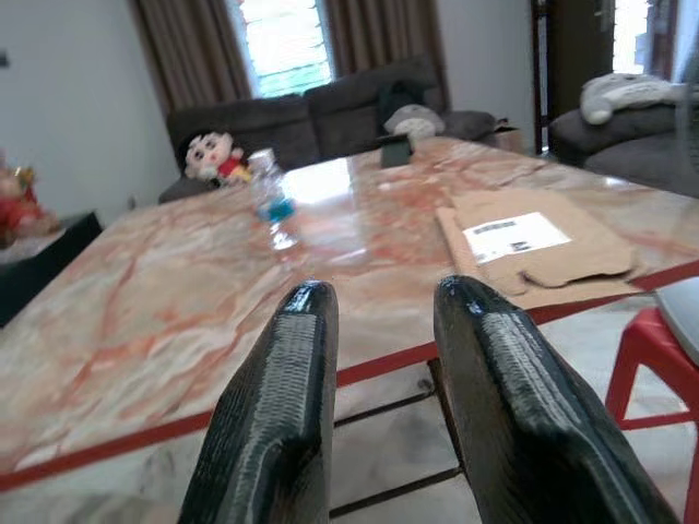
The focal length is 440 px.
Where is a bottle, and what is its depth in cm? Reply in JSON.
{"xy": [273, 204], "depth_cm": 58.2}
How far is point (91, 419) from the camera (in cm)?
36.1
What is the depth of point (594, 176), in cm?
64.2
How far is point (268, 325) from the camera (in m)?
0.074
